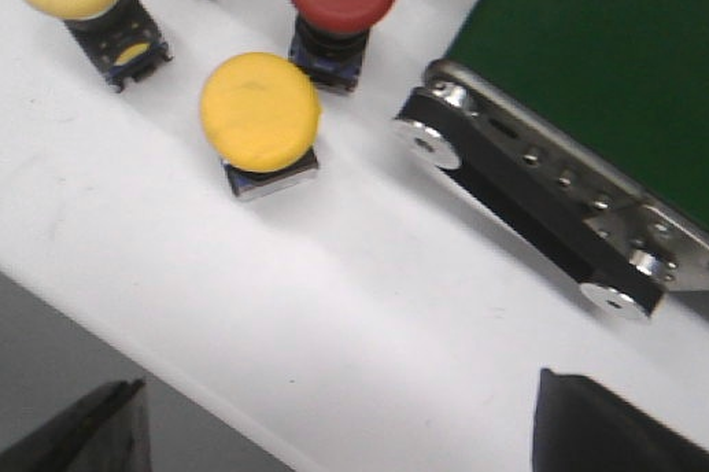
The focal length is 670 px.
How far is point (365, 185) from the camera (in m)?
0.288
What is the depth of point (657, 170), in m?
0.225
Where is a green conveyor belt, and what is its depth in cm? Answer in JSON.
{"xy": [649, 62], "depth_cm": 22.7}
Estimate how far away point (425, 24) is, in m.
0.294
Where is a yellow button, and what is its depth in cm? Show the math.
Position in the image: (259, 103)
Edges: (222, 64), (297, 158)
Apparent size = sqrt((297 - 222)^2 + (158 - 64)^2) = 120 px
Actual size: about 3.8 cm
Distance = focal length * actual size / apparent size = 670 * 3.8 / 120 = 21.2 cm
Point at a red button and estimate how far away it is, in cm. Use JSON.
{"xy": [342, 0], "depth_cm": 21.7}
